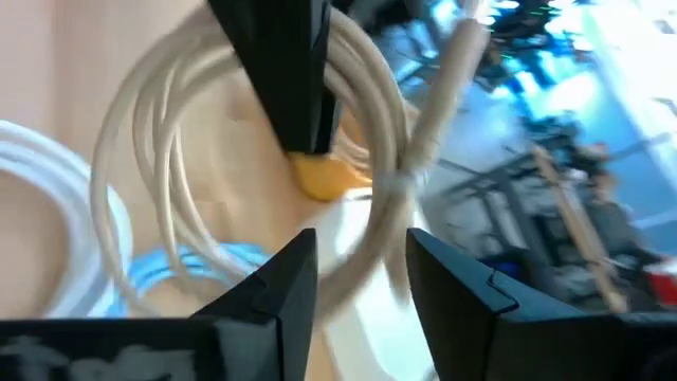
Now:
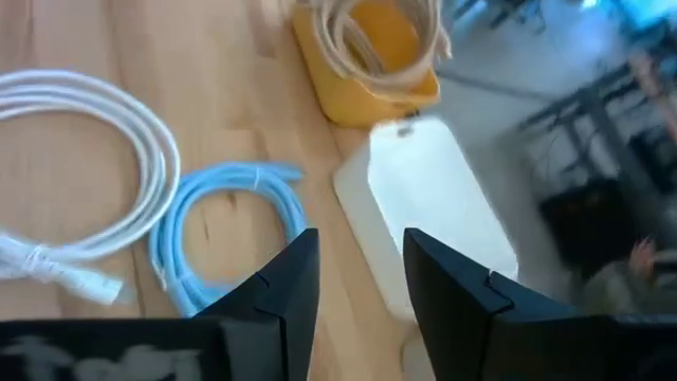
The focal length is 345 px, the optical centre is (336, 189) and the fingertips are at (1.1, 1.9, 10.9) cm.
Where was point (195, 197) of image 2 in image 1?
[146, 287]
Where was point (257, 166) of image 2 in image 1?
[221, 248]
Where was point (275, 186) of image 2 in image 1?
[238, 267]
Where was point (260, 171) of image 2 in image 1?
[224, 252]
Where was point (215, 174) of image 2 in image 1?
[168, 260]
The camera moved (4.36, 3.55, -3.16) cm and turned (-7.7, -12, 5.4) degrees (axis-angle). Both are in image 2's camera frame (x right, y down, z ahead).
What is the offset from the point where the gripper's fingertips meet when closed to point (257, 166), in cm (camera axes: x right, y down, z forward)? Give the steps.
Same point in image 1: (221, 248)
Lens distortion: small
With the camera's turn undone = (221, 248) rotated by (7.7, 12, -5.4) degrees = (302, 206)
Disparity in x = 302 - 257 = 45 px
Pixels from centre = 302 - 336 = -34 px
Depth = (focal length * move right - pixels from centre * move ahead) / disparity = (345 * 4.36 - (-34) * (-3.16)) / 45 = (1504.2 - 107.44) / 45 = 1396.76 / 45 = 31.0 cm
Right of the camera = (x - centre x) * depth / focal length = (257 - 336) * 31.0 / 345 = -7.1 cm
Down from the camera = (y - centre y) * depth / focal length = (166 - 189) * 31.0 / 345 = -2.1 cm
Offset = (right, down, depth) - fingertips = (-7.1, -2.1, 31.0) - (1.1, 1.9, 10.9) = (-8.2, -4.0, 20.1) cm
Would the fingertips close on that exact spot? no
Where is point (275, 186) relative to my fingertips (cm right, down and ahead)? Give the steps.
Same point in image 1: (238, 267)
Lens distortion: small
With the camera's turn undone = (238, 267) rotated by (7.7, 12, -5.4) degrees = (319, 223)
Disparity in x = 319 - 275 = 44 px
Pixels from centre = 319 - 336 = -17 px
Depth = (focal length * move right - pixels from centre * move ahead) / disparity = (345 * 4.36 - (-17) * (-3.16)) / 44 = (1504.2 - 53.72) / 44 = 1450.48 / 44 = 33.0 cm
Right of the camera = (x - centre x) * depth / focal length = (275 - 336) * 33.0 / 345 = -5.8 cm
Down from the camera = (y - centre y) * depth / focal length = (186 - 189) * 33.0 / 345 = -0.3 cm
Offset = (right, down, depth) - fingertips = (-5.8, -0.3, 33.0) - (1.1, 1.9, 10.9) = (-6.9, -2.2, 22.1) cm
Would the fingertips close on that exact spot? no
